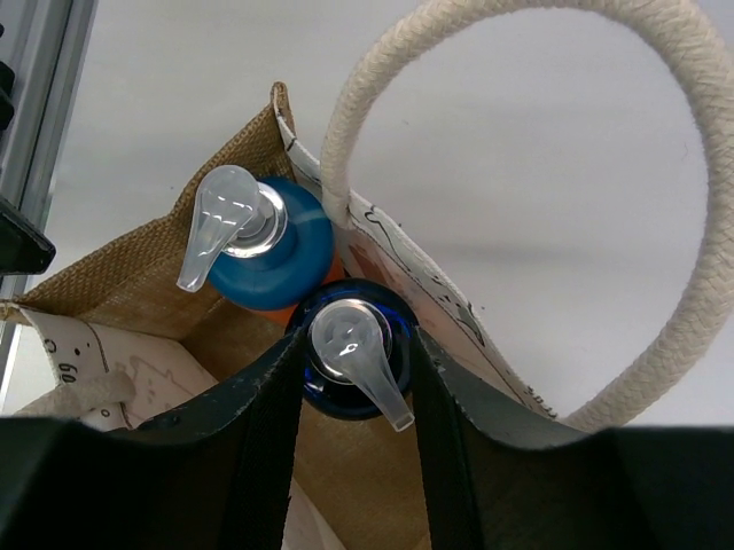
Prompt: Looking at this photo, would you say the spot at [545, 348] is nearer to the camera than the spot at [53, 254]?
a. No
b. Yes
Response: a

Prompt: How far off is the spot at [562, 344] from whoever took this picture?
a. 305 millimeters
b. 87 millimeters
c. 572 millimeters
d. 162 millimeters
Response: a

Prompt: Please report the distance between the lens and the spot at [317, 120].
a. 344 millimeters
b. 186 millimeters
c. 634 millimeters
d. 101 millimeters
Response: a

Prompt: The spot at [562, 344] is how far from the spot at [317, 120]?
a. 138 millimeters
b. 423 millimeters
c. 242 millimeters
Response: c

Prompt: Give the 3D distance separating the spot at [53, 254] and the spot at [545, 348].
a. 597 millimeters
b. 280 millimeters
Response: b

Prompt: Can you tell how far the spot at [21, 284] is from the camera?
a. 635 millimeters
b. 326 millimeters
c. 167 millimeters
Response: b

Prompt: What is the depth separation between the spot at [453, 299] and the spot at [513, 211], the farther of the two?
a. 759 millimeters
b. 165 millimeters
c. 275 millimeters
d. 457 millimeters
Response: b

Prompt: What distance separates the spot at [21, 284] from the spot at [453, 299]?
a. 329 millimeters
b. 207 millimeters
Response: a

